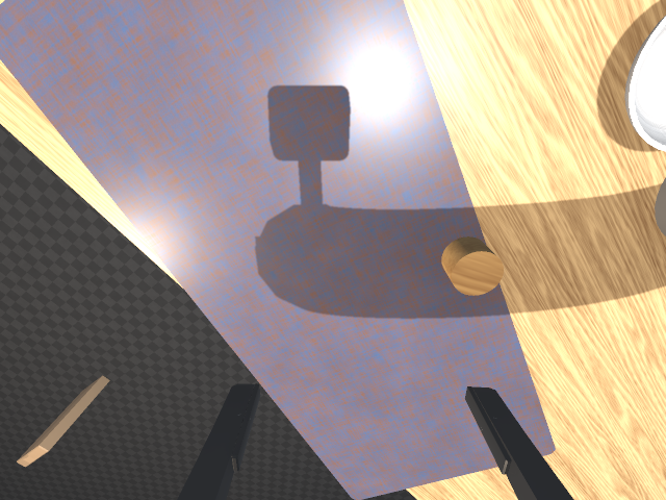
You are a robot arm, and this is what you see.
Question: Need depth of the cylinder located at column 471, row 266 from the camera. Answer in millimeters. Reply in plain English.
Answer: From where the picture was taken, the cylinder located at column 471, row 266 is about 225 mm away.

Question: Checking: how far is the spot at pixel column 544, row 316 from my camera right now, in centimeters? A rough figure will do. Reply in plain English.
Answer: From where the picture was taken, the spot at pixel column 544, row 316 is about 27 cm away.

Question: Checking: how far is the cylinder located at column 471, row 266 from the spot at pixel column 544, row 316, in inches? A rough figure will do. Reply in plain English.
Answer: The spot at pixel column 544, row 316 lies at a distance from the cylinder located at column 471, row 266 of about 4 in.

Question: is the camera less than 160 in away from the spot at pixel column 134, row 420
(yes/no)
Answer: Yes

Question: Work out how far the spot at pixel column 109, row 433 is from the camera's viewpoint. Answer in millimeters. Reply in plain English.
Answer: From the lens, the spot at pixel column 109, row 433 is about 1841 mm away.

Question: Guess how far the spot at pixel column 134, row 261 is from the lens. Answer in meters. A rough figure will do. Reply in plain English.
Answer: The camera sees the spot at pixel column 134, row 261 at a depth of 1.35 m.

